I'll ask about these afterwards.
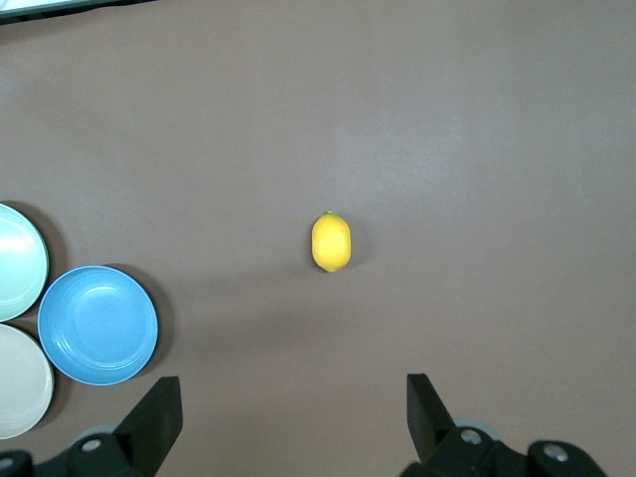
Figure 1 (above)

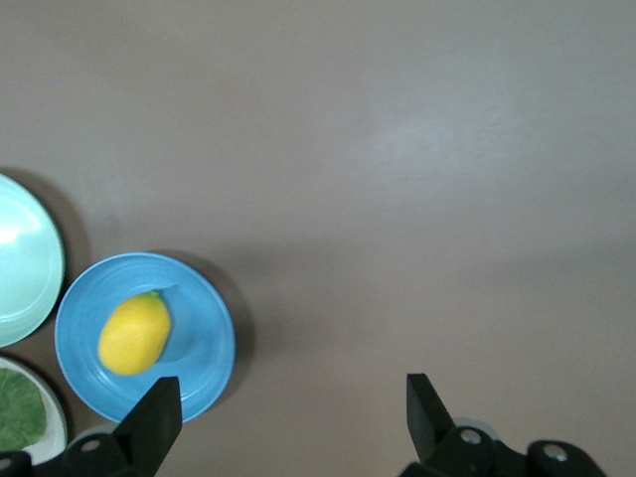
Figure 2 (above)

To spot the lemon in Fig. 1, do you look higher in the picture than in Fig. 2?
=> yes
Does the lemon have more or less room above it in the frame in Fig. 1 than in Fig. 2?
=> less
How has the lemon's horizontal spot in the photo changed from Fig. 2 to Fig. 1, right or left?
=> right
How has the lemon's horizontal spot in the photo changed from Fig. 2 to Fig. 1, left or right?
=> right
